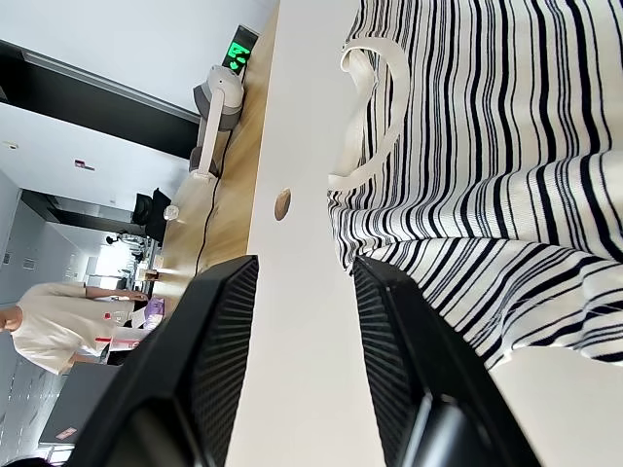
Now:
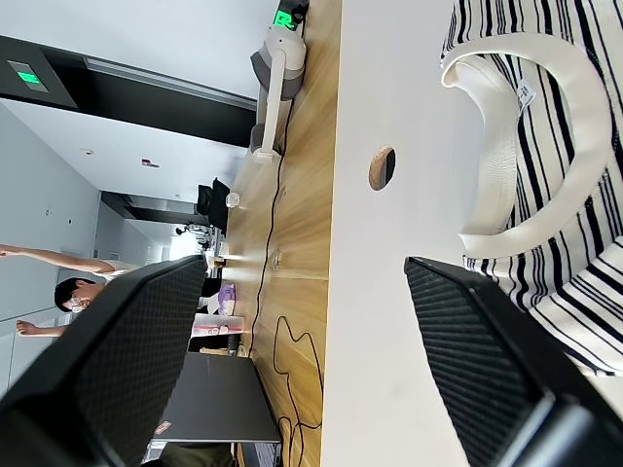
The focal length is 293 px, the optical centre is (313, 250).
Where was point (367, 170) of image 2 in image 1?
[274, 204]
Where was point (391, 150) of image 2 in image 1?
[290, 191]
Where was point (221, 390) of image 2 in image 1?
hidden
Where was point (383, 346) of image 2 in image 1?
[271, 346]
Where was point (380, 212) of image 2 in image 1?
[279, 238]
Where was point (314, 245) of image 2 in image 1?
hidden
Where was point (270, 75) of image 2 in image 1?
[209, 108]
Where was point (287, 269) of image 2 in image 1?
hidden
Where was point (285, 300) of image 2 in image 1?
hidden
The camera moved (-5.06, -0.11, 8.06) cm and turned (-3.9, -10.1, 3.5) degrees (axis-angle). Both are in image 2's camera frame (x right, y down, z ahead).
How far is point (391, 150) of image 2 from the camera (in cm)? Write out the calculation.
Same point in image 1: (290, 191)
Lens distortion: small
With the camera's turn undone = (290, 191) rotated by (3.9, 10.1, -3.5) degrees = (338, 170)
Shift in x = 338 − 391 = -53 px
Pixels from centre = 338 − 313 = 25 px
Depth = (focal length × move right − pixels from centre × move ahead) / shift = (293 × (-5.06) − 25 × 8.06) / (-53) = (-1482.58 − 201.5) / (-53) = -1684.08 / (-53) = 31.8 cm
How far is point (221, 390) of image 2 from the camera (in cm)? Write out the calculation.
Same point in image 1: hidden, so can't triangulate
Depth ≈ 64.6 cm
